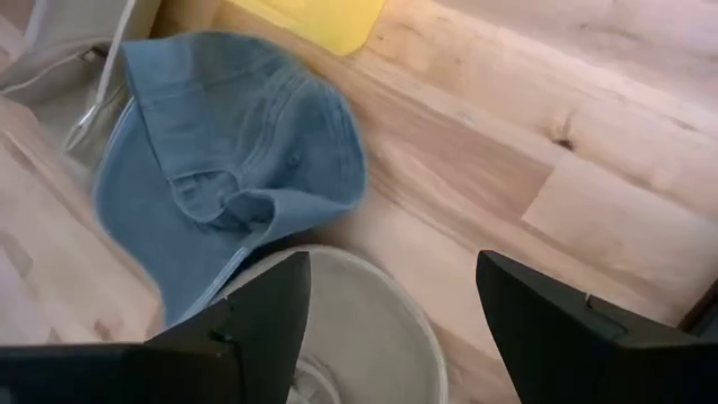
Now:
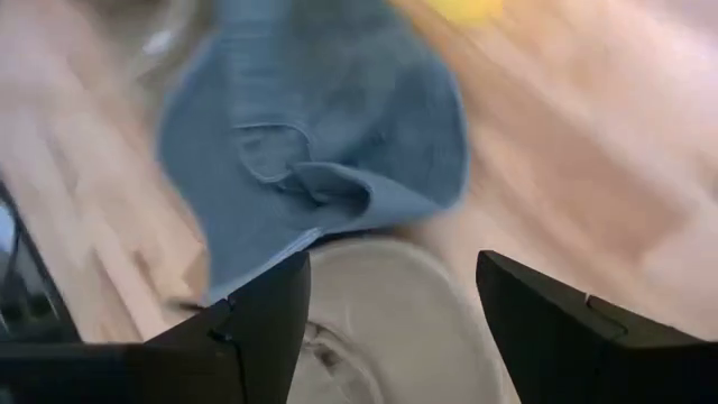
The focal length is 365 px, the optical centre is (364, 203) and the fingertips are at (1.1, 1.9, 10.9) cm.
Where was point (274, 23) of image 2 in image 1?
[185, 83]
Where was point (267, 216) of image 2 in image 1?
[208, 251]
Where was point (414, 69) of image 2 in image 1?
[310, 98]
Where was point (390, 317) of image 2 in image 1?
[335, 320]
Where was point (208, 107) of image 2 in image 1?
[140, 165]
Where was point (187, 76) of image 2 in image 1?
[117, 142]
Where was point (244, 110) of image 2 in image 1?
[174, 163]
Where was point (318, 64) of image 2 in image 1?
[230, 111]
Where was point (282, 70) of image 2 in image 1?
[200, 122]
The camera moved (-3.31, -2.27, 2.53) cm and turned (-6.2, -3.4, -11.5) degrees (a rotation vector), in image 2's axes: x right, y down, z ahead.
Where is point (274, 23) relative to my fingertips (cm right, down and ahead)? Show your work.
In image 1: (185, 83)
Lens distortion: small
Without the rotation = (185, 83) rotated by (6.2, 3.4, 11.5) degrees = (235, 9)
Parallax in x = 235 - 274 = -39 px
Pixels from centre = 235 - 364 = -129 px
Depth = (focal length * move right - pixels from centre * move ahead) / parallax = (365 * (-3.31) - (-129) * 2.53) / (-39) = (-1208.15 - (-326.37)) / (-39) = -881.78 / (-39) = 22.6 cm
Right of the camera ~ -5.7 cm
Down from the camera ~ -11.3 cm
From the fingertips = (right, down, depth) - fingertips = (-5.7, -11.3, 22.6) - (1.1, 1.9, 10.9) = (-6.8, -13.2, 11.7) cm
Between the fingers? no
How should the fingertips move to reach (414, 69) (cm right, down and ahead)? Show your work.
In image 1: (310, 98)
Lens distortion: small
Without the rotation = (310, 98) rotated by (6.2, 3.4, 11.5) degrees = (357, 48)
Parallax in x = 357 - 414 = -57 px
Pixels from centre = 357 - 364 = -7 px
Depth = (focal length * move right - pixels from centre * move ahead) / parallax = (365 * (-3.31) - (-7) * 2.53) / (-57) = (-1208.15 - (-17.71)) / (-57) = -1190.44 / (-57) = 20.9 cm
Right of the camera = (x - centre x) * depth / focal length = (414 - 364) * 20.9 / 365 = 2.9 cm
Down from the camera = (y - centre y) * depth / focal length = (69 - 203) * 20.9 / 365 = -7.7 cm
From the fingertips = (right, down, depth) - fingertips = (2.9, -7.7, 20.9) - (1.1, 1.9, 10.9) = (1.8, -9.6, 10.0) cm
Between the fingers? no
